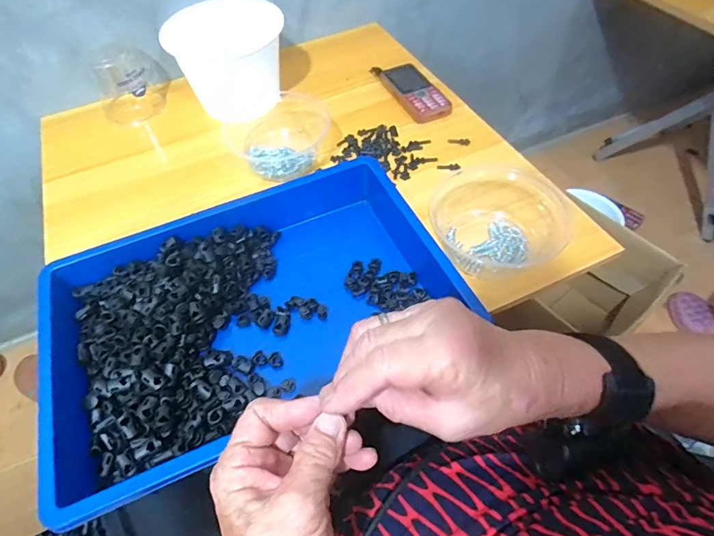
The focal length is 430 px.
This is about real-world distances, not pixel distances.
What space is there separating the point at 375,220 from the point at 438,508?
30.3 centimetres

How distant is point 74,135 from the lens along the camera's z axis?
0.63 m

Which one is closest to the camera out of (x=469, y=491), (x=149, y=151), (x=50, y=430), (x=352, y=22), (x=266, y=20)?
(x=469, y=491)

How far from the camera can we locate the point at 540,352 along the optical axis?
27.4 centimetres

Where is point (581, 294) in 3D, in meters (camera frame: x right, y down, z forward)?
(0.516, 0.060, 1.023)

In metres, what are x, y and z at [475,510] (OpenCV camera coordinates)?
(0.076, 0.155, 0.286)

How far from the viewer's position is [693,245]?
1.13 metres

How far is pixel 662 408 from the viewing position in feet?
0.95

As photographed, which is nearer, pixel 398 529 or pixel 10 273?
pixel 398 529

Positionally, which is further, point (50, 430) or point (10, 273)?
point (10, 273)

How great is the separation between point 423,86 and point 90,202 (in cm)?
50.4

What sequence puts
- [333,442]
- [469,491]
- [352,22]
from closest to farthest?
[333,442] → [469,491] → [352,22]

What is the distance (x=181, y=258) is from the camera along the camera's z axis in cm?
43.2

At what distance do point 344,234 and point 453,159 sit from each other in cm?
19.1

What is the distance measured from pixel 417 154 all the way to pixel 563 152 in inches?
38.18

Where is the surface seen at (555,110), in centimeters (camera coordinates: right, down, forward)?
(57.6, -45.9, 127.2)

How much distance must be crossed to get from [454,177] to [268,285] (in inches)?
10.77

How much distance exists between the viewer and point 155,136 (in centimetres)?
66.5

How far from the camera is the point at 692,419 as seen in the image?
0.29 meters

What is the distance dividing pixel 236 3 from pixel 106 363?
1.623 feet

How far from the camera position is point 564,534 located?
0.25 metres

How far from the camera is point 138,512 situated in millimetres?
416

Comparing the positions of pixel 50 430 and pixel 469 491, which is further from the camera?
pixel 50 430
